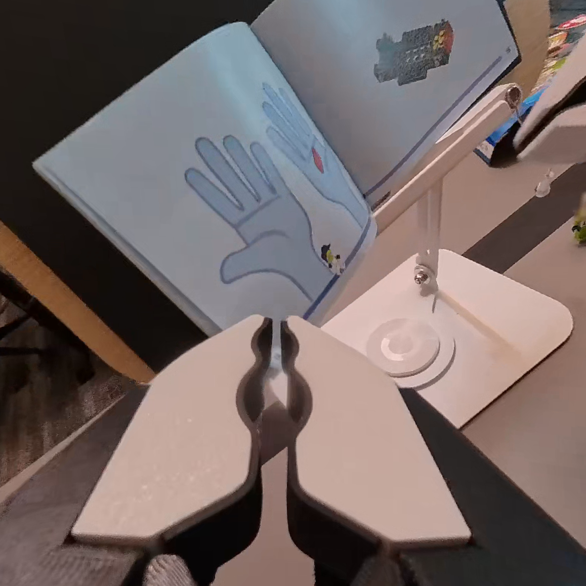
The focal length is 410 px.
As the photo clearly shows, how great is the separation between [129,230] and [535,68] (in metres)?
0.27

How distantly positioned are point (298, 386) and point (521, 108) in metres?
0.48

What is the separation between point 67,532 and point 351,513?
4.5 cm

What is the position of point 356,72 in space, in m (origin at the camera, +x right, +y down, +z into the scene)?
(0.031, -0.106, 0.224)

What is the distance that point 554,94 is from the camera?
0.19 meters

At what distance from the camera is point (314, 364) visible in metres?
0.10

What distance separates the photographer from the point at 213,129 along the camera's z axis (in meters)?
0.18

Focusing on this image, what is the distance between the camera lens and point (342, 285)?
20.9 centimetres

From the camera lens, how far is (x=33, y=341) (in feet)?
6.91

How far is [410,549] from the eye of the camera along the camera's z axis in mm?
58

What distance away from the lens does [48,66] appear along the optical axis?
0.18 metres

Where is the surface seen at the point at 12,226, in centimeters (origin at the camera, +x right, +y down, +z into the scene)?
(-12.2, -2.6, 17.8)

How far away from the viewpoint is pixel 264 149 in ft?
0.62

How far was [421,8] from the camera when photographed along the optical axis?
236mm

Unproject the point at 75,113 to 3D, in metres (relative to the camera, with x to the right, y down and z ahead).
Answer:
(-0.094, -0.074, 0.184)
